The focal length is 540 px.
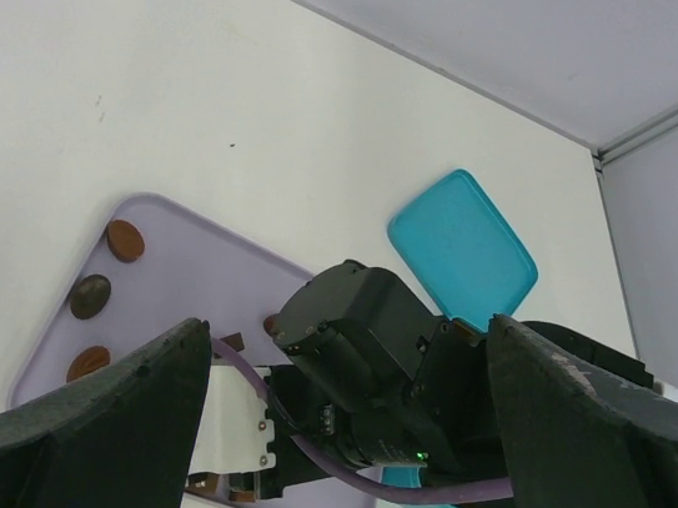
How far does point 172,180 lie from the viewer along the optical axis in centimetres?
49.7

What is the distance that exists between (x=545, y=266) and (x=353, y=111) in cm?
34.3

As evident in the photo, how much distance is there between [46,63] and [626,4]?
700mm

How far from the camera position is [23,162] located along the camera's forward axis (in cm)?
43.4

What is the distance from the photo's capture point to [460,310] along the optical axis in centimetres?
62.6

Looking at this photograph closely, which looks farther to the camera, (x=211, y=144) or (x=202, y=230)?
(x=211, y=144)

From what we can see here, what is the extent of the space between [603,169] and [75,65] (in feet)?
2.913

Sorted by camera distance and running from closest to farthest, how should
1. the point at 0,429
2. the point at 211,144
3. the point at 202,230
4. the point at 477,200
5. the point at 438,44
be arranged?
the point at 0,429 → the point at 202,230 → the point at 211,144 → the point at 477,200 → the point at 438,44

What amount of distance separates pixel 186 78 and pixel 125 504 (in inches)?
20.41

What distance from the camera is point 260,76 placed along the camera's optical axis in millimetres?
600

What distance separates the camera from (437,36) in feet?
2.498

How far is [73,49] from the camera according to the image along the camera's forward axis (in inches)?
19.46

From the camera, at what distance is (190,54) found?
1.840 feet

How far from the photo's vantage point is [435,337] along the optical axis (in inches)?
10.23

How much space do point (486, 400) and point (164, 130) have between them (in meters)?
0.396

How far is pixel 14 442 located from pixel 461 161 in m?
0.715

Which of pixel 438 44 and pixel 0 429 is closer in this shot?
pixel 0 429

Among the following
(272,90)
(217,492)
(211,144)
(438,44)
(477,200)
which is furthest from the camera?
(438,44)

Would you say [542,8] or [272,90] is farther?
[542,8]

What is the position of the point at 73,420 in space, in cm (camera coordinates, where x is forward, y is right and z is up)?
(7.9, -3.9, -2.4)

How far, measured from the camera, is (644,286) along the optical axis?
88.6 cm

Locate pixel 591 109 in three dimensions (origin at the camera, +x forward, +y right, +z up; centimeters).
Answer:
(89.4, 42.5, 24.4)

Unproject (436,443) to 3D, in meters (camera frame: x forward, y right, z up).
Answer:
(0.246, 0.045, -0.088)
